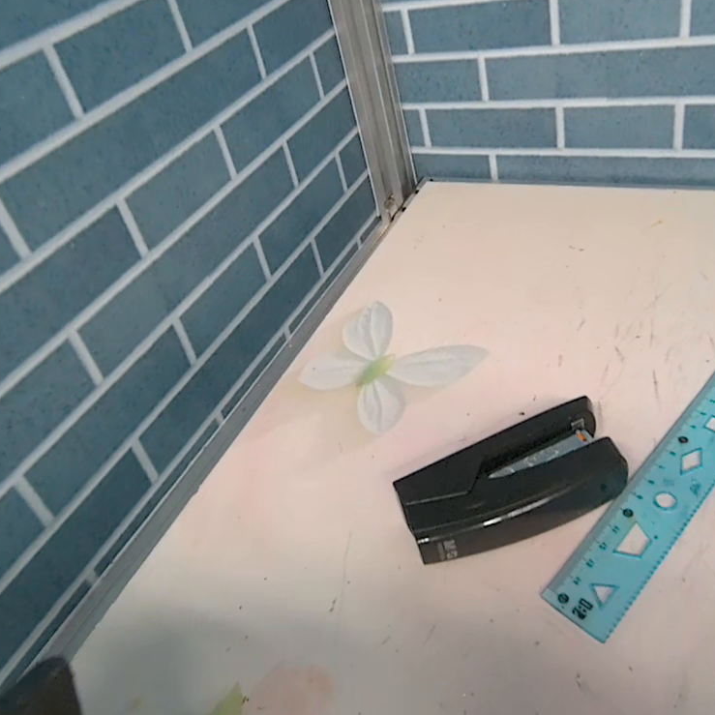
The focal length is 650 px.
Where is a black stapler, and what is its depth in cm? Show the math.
Location: (507, 487)
Opposite edges: (411, 532), (611, 441)
Size in pixels = √((611 − 411)² + (532 − 441)²) = 220 px
Actual size ≈ 9.8 cm
Depth = focal length × actual size / size in pixels = 650 × 9.8 / 220 = 29.0 cm
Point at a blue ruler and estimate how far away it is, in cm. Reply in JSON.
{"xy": [660, 507], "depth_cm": 29.3}
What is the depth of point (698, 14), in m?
0.430
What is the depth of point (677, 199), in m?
0.489
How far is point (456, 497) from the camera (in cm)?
28.9
